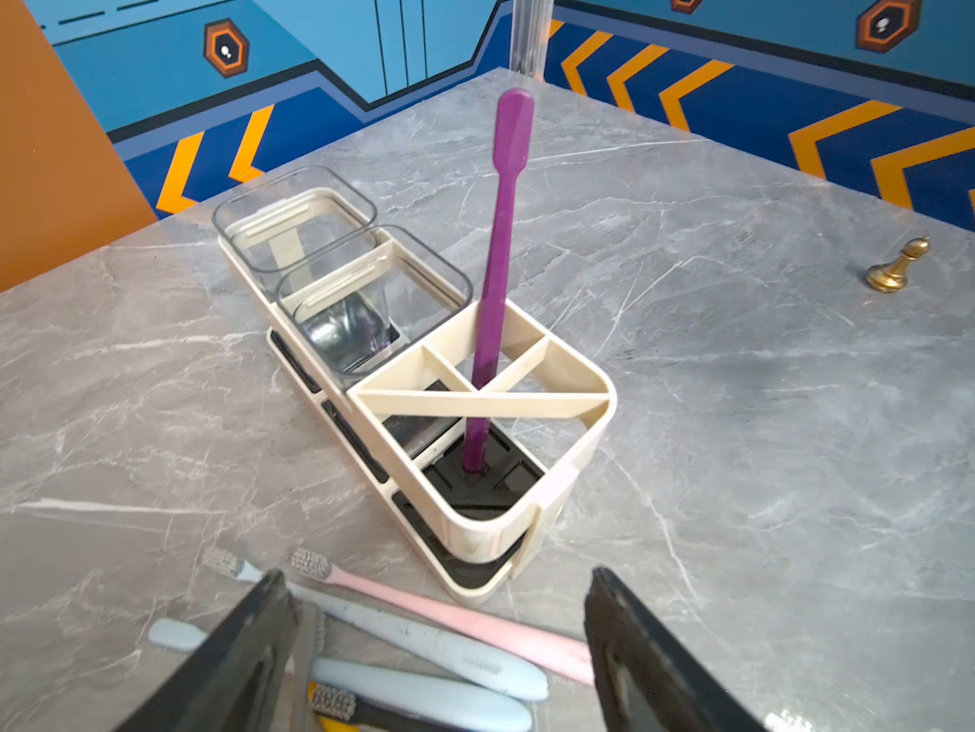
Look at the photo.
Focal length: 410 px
Is the white toothbrush holder located at (x=576, y=374) sitting left or right of the fingertips? Tell me briefly. Confirmed: right.
Based on this wrist cam shot, is the purple toothbrush located at (x=494, y=266) left of where the TCP is now? True or false? False.
How much reach is still needed along the approach axis to get level with the gold chess pawn located at (x=896, y=266)? Tell me briefly. 256 mm or so.
Give me the side offset to the gold chess pawn located at (x=896, y=266), measured from the fingertips. Tell me briefly. 360 mm right, approximately.
Question for the scene: gripper goes 130 mm ahead in its facing direction — is the purple toothbrush located at (x=494, y=266) still beyond it? True or false? False.
